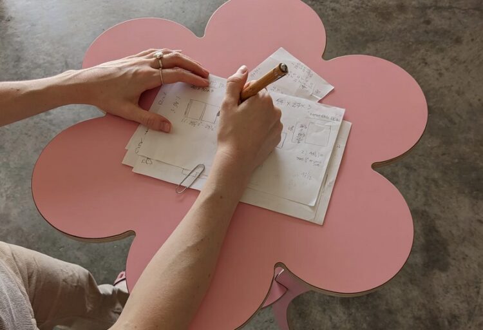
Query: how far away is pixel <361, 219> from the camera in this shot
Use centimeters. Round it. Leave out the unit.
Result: 78
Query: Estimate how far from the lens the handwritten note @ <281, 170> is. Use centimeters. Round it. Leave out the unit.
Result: 80
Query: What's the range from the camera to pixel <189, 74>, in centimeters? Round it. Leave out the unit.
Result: 85
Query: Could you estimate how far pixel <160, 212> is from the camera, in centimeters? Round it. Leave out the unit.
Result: 79
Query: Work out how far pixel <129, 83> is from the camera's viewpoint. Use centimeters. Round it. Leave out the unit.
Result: 84
